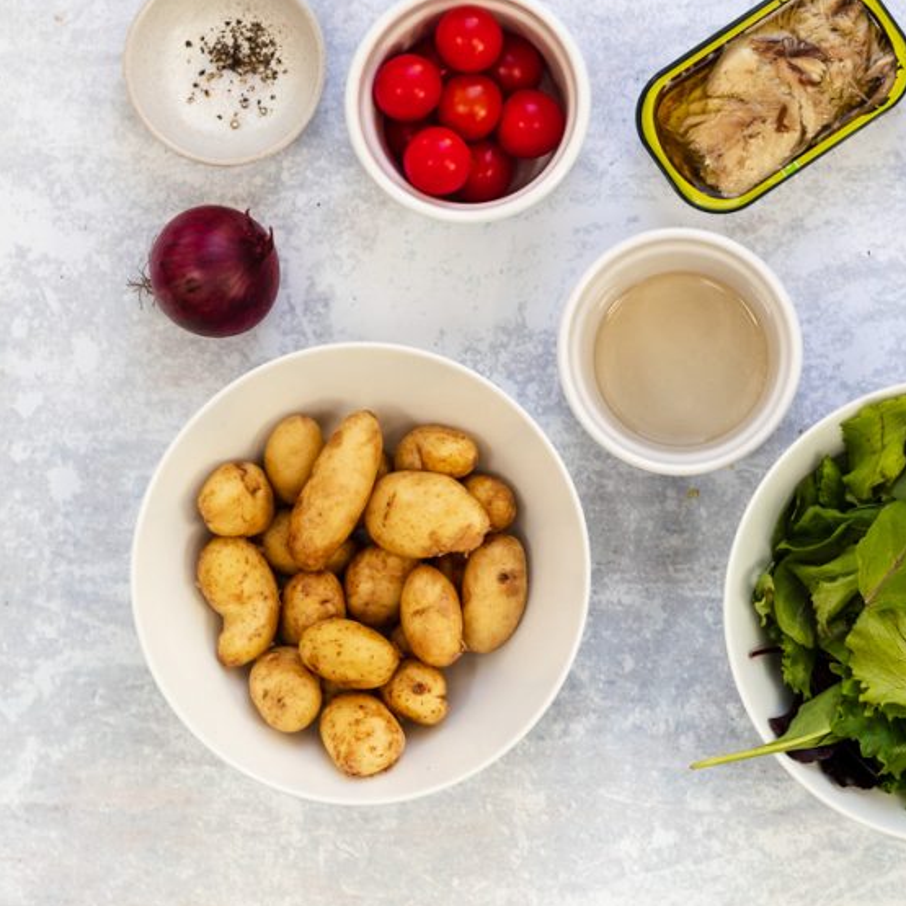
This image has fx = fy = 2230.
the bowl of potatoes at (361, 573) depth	86.0 centimeters
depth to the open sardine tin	87.4 centimeters
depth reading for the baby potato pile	86.0 centimeters
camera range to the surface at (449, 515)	83.7 centimeters
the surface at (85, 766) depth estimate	91.4 centimeters
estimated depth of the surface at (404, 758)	85.0 centimeters
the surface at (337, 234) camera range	91.2 centimeters
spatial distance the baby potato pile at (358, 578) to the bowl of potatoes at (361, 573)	0.2 centimeters
